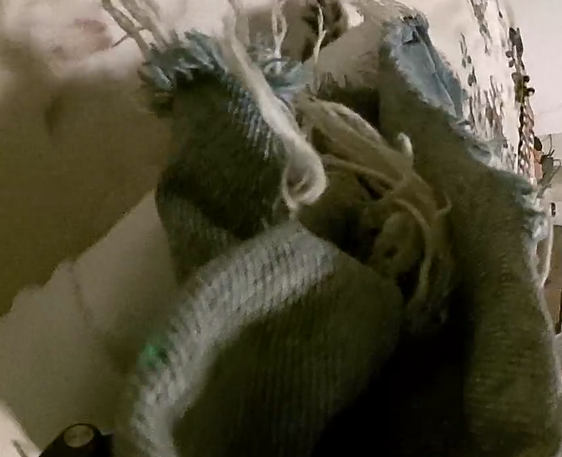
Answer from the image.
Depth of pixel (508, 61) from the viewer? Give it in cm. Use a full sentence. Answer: The distance between the lens and pixel (508, 61) is 90.7 cm.
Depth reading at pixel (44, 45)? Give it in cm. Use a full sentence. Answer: The scene depth at pixel (44, 45) is 14.5 cm.
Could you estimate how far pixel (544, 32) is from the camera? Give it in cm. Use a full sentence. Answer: From the lens, pixel (544, 32) is about 105.9 cm away.
